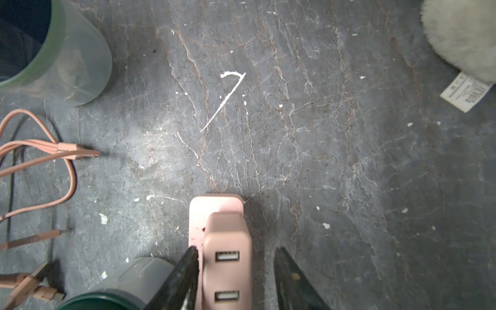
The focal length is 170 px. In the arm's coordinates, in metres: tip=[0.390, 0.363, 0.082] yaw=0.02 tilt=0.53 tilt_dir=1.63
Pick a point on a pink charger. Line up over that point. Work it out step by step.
Pink charger: at (227, 268)
Spot straight below the gripper: (240, 254)
Gap right in the picture ≈ -0.006 m
Gap up in the picture ≈ 0.001 m
Picture right, in the arm's axes = (cos(yaw), sin(yaw)) = (cos(0.02), sin(0.02)) = (1.000, 0.020)
Picture up, in the arm's axes = (-sin(yaw), cos(yaw)) = (-0.020, 1.000)
Move = gap right × picture right + gap up × picture up = -0.006 × (1.000, 0.020) + 0.001 × (-0.020, 1.000) = (-0.006, 0.001) m
Goal = tip + move = (0.390, 0.363) + (-0.006, 0.001) = (0.384, 0.364) m
Distance to move = √((-0.006)² + 0.001²) = 0.006 m
Lined up to begin with (within 0.02 m)? 0.006 < 0.02, so yes
